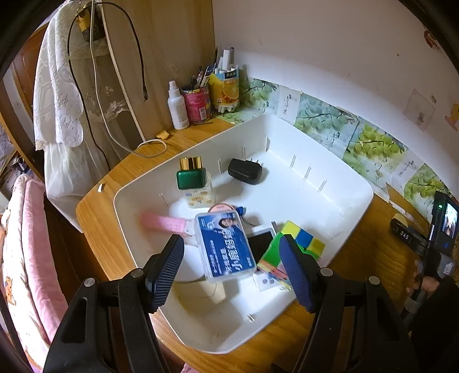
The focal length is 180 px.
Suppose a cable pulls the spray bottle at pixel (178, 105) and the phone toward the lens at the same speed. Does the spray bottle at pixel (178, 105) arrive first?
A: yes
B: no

B

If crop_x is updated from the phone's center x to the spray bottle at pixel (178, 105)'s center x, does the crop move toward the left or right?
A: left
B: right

A

